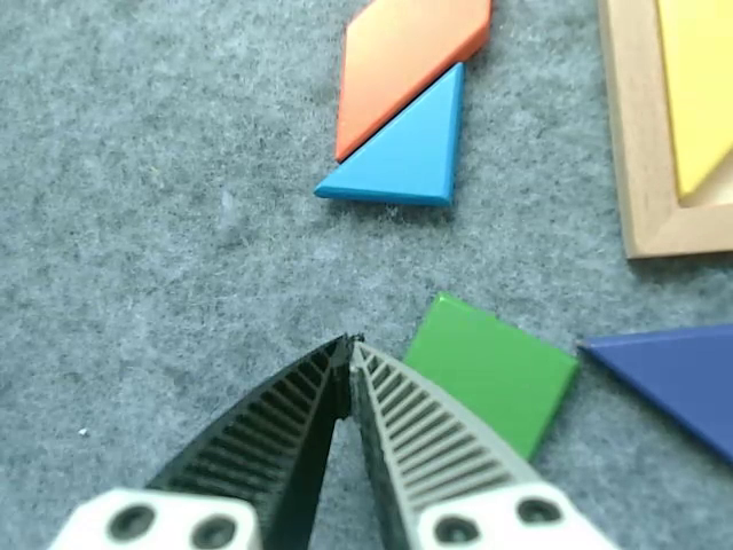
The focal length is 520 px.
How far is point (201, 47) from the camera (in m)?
0.145
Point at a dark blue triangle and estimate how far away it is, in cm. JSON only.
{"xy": [676, 366], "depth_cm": 11.2}
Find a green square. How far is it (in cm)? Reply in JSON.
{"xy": [494, 374], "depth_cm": 11.9}
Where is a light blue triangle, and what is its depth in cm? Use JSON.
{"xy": [400, 160], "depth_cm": 12.5}
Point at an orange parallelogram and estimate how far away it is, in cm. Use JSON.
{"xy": [411, 50], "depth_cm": 12.6}
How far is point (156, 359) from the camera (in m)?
0.143
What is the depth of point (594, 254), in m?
0.124
